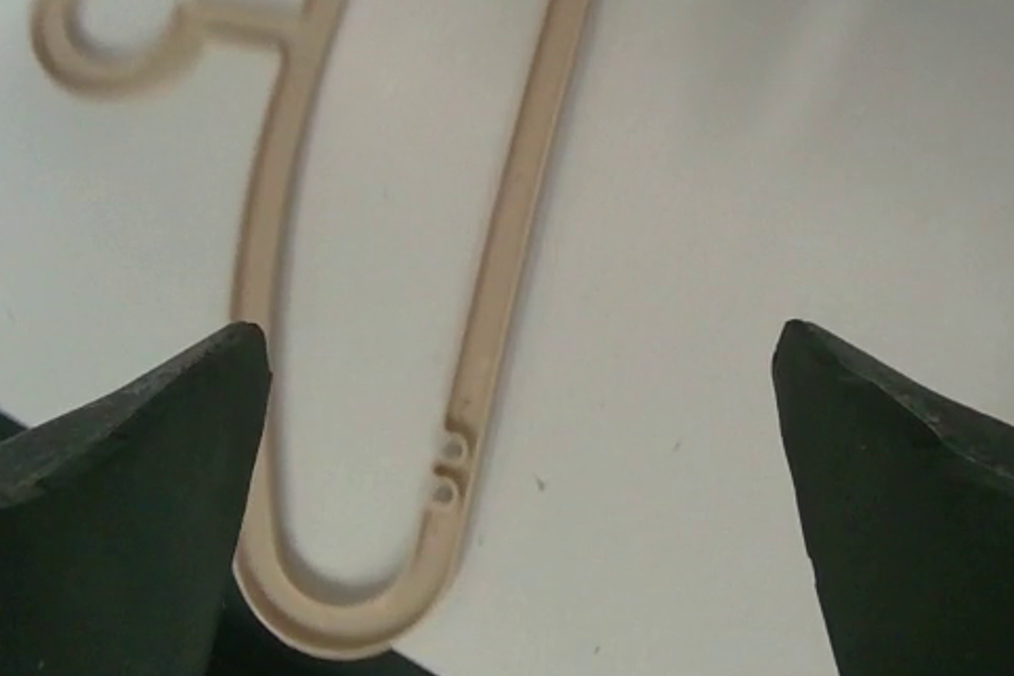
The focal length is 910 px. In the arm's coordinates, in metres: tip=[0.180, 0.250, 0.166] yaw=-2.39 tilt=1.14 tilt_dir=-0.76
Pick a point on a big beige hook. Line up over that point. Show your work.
Big beige hook: at (330, 628)
Spot straight below the gripper: (584, 401)
Gap right in the image ~ -0.082 m
Gap up in the image ~ -0.072 m
Image right, in the arm's axes = (cos(yaw), sin(yaw)) = (cos(-2.39), sin(-2.39)) = (-0.731, -0.683)
Image up, in the arm's axes = (-sin(yaw), cos(yaw)) = (0.683, -0.731)
Move = gap right * image right + gap up * image up = -0.082 * (-0.731, -0.683) + (-0.072) * (0.683, -0.731) = (0.011, 0.109) m
Goal = tip + move = (0.180, 0.250) + (0.011, 0.109) = (0.191, 0.359) m
Distance to move = sqrt(0.011**2 + 0.109**2) = 0.110 m
Lined up before moving (within 0.02 m)? 0.110 >= 0.02, so no
